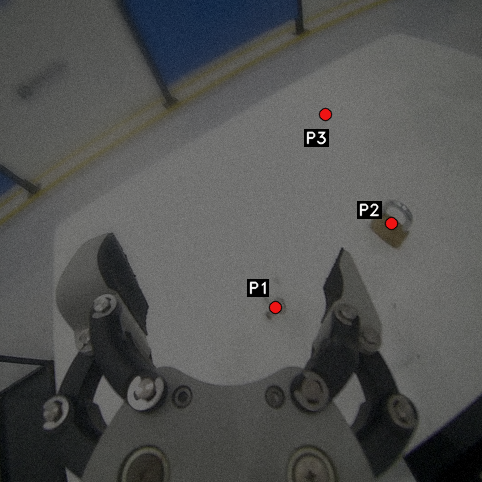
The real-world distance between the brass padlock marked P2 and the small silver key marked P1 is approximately 6.8 inches.
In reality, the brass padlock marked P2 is 1.7 inches wide.
